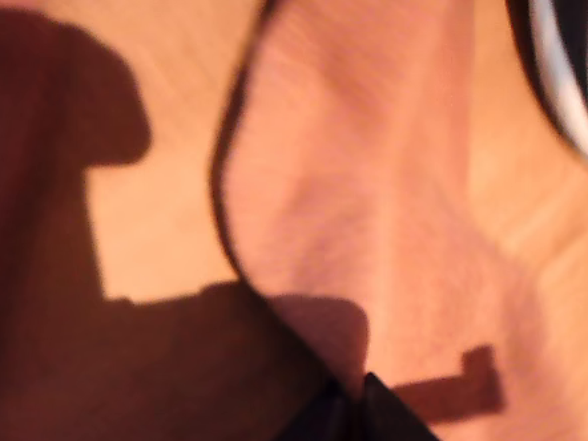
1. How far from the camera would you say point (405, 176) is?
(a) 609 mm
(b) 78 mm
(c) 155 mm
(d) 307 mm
(c) 155 mm
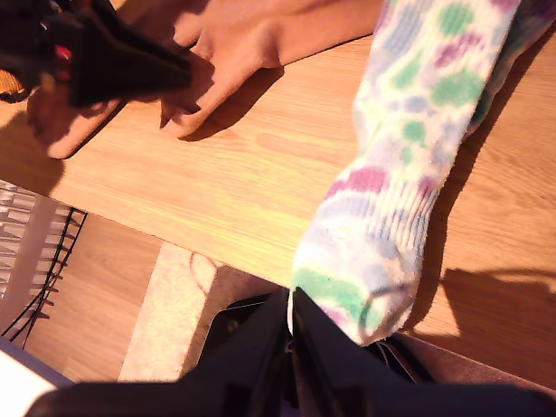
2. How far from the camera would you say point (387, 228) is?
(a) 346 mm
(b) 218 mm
(b) 218 mm
